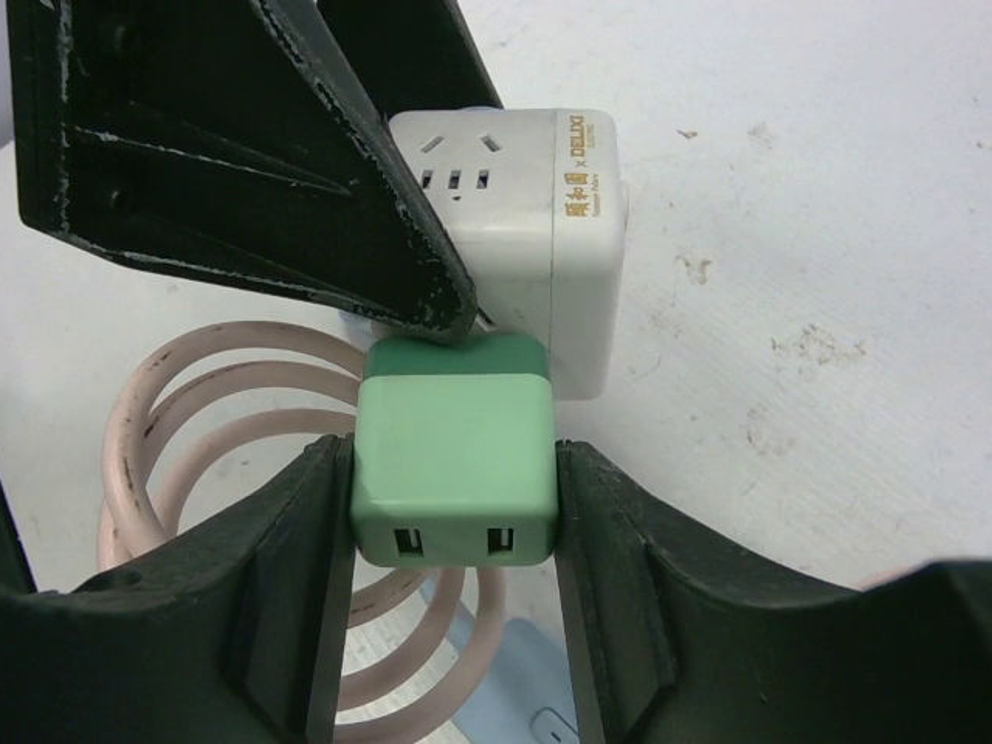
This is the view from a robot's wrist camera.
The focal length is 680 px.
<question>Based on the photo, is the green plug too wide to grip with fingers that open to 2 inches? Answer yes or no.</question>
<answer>no</answer>
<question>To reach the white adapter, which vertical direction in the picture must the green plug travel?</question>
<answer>up</answer>
